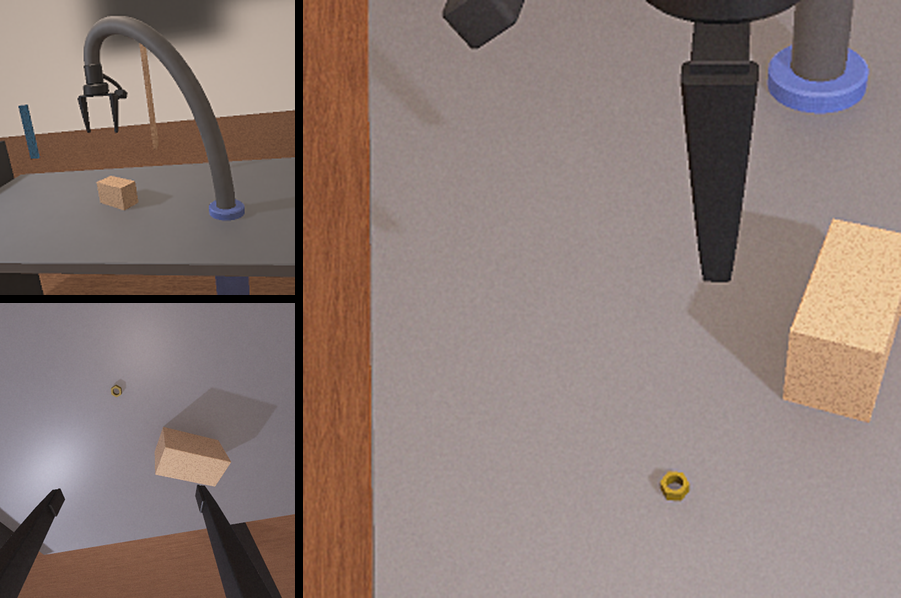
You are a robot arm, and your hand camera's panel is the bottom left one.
Which direction and how far sideways to align the fingertips with the nut in inches? Digits only. Count left as positive.
Answer:
1.5
How far are the gripper fingertips from the box in inches? Digits only.
Answer:
6.5
How far away along the pointing direction is the nut from the gripper fingertips in inches? Digits only.
Answer:
7.7
